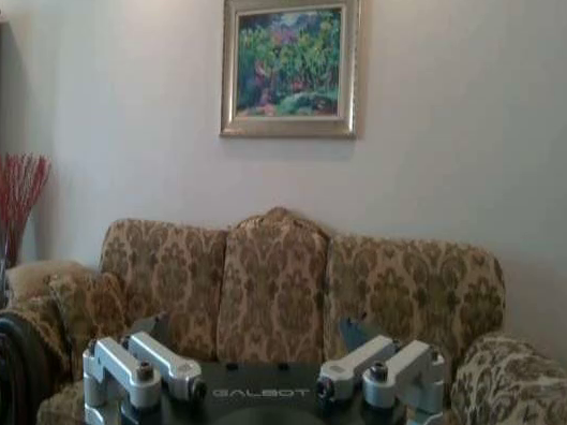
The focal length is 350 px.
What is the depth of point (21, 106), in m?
2.627
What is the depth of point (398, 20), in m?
1.936
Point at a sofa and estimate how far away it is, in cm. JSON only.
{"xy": [314, 288], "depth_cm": 173.9}
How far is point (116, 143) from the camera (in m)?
2.409
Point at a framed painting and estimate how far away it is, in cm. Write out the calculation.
Position in the image: (291, 60)
Edges: (223, 57), (358, 61)
Size in pixels = √((358 − 223)² + (61 − 57)²) = 135 px
Actual size ≈ 79.8 cm
Distance from the camera = focal length × actual size ÷ size in pixels = 350 × 79.8 ÷ 135 = 206.9 cm
